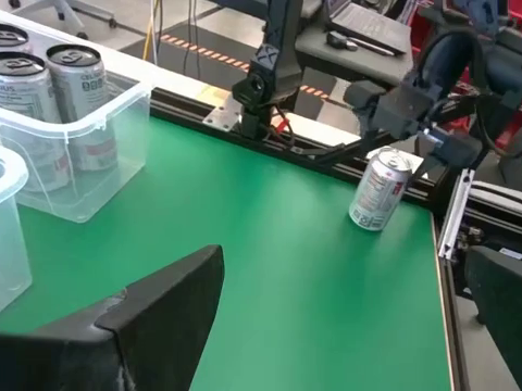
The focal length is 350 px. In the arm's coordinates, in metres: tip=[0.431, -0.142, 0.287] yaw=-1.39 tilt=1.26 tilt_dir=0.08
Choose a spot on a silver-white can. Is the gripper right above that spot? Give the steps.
Silver-white can: pixel (388, 172)
Spot straight below the gripper: below the picture
Gap right in the picture ≈ 0.148 m
Gap up in the picture ≈ 0.339 m
Picture right, in the arm's axes = (cos(yaw), sin(yaw)) = (cos(-1.39), sin(-1.39)) = (0.180, -0.984)
Picture up, in the arm's axes = (-sin(yaw), cos(yaw)) = (0.984, 0.180)
Move = gap right · picture right + gap up · picture up = 0.148 · (0.180, -0.984) + 0.339 · (0.984, 0.180) = (0.360, -0.085) m
Target = tip + move = (0.431, -0.142) + (0.360, -0.085) = (0.791, -0.227) m
Length of the move = √(0.360² + (-0.085)²) = 0.370 m
Lined up (within 0.02 m)? 0.370 ≥ 0.02, so no
